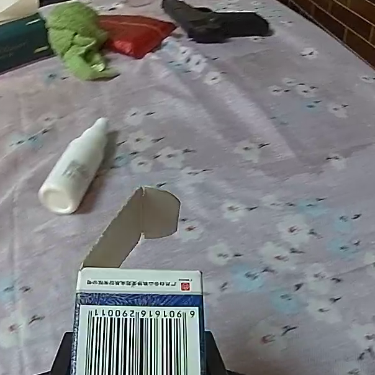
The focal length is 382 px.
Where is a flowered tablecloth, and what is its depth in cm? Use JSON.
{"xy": [266, 130], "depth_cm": 30.8}
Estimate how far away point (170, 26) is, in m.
0.430
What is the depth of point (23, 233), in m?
0.267
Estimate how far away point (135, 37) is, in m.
0.419
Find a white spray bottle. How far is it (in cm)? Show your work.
Pixel: (76, 170)
Endpoints: (61, 155), (96, 175)
Size in pixels = sqrt((96 - 61)^2 + (175 - 155)^2) = 40 px
True size: about 3.0 cm
Depth = focal length * true size / size in pixels = 382 * 3.0 / 40 = 28.6 cm
